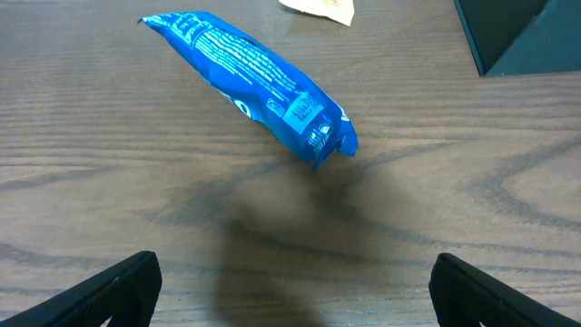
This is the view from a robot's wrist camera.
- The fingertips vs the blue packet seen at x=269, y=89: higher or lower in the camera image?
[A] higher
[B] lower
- B
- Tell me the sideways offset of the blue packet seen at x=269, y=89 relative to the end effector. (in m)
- left 0.015 m
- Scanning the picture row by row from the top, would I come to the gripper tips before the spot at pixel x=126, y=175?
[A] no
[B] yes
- A
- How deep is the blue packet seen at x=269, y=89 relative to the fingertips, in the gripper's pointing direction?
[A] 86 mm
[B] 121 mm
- B
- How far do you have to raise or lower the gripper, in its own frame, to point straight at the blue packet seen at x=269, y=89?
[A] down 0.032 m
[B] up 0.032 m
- B
